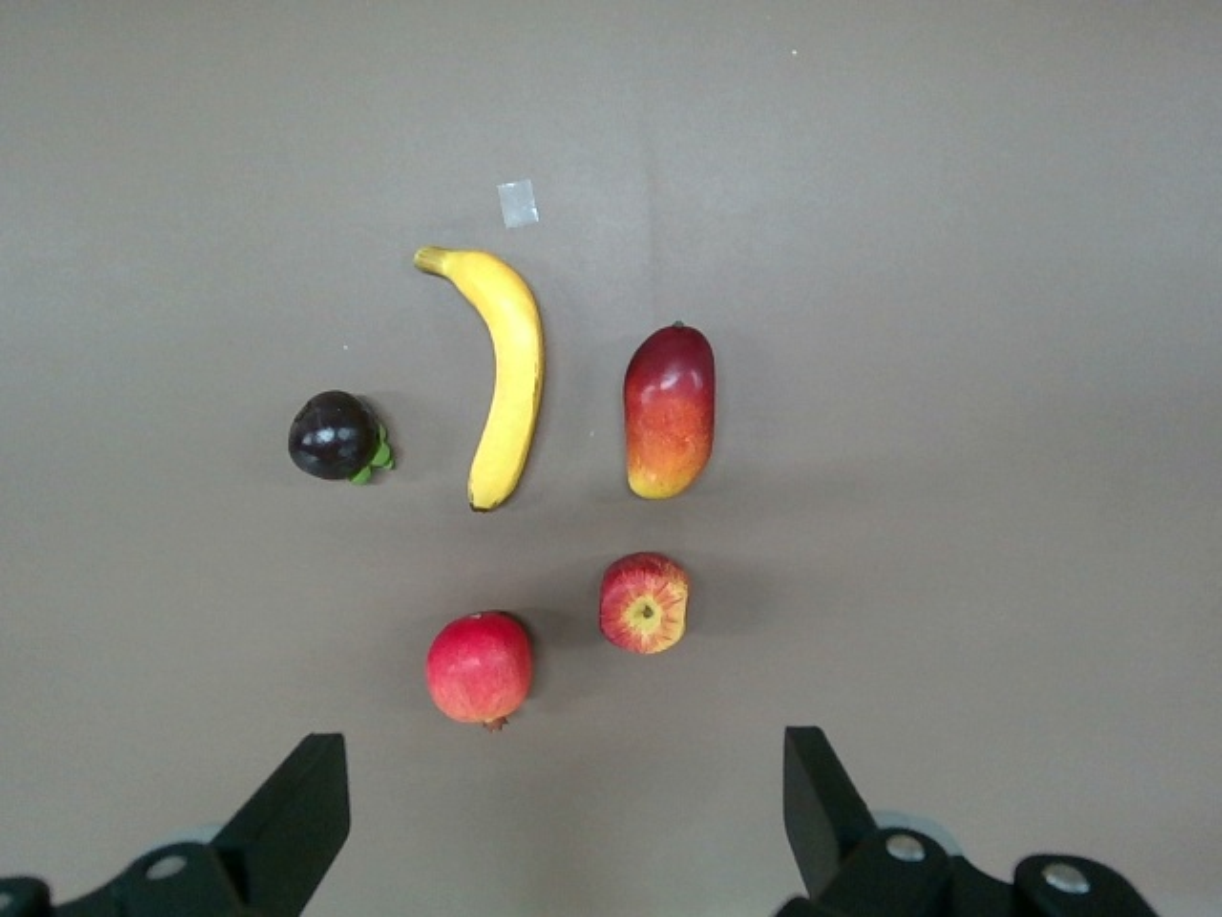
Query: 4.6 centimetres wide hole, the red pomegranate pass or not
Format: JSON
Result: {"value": false}
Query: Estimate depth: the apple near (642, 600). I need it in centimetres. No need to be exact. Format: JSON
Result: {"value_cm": 52}
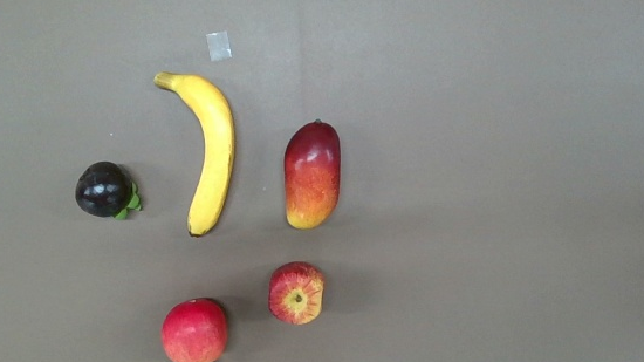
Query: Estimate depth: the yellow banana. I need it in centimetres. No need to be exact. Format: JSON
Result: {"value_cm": 50}
